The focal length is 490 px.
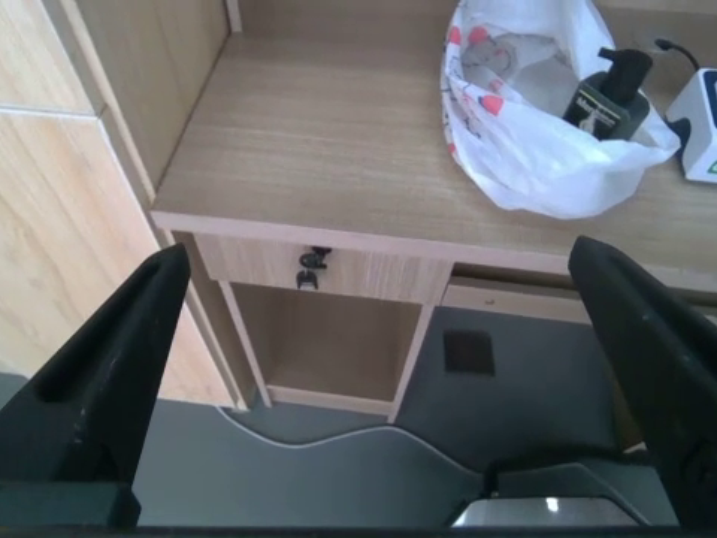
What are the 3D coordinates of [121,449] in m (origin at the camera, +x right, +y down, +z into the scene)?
(-0.044, 0.033, 0.089)

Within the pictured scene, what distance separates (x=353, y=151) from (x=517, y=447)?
2.653 feet

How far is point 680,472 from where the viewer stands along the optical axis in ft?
0.30

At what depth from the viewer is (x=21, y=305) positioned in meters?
0.70

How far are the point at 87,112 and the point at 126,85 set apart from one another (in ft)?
0.15

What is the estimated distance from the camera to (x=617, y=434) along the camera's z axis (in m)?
1.08

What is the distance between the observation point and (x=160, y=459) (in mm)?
1020

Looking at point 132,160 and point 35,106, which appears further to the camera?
point 132,160

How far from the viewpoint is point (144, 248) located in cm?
54.4

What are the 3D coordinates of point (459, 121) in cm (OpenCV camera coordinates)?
(10.4, -15.1, 52.1)

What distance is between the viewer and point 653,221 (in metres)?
0.52

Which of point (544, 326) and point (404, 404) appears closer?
point (404, 404)

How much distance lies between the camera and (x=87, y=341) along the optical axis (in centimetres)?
9.1

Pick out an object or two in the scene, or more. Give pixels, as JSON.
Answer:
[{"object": "bag", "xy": [528, 103]}]

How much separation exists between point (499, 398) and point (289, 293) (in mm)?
527

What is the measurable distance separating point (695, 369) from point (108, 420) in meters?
0.10

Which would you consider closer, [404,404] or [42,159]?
[42,159]

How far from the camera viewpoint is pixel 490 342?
1209 mm
